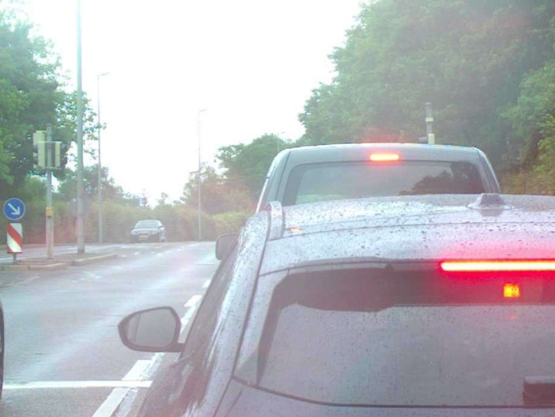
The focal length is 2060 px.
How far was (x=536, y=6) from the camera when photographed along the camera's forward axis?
6486cm

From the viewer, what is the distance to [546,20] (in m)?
66.2

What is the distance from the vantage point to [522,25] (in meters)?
64.9

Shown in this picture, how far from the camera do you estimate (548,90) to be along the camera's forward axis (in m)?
59.7
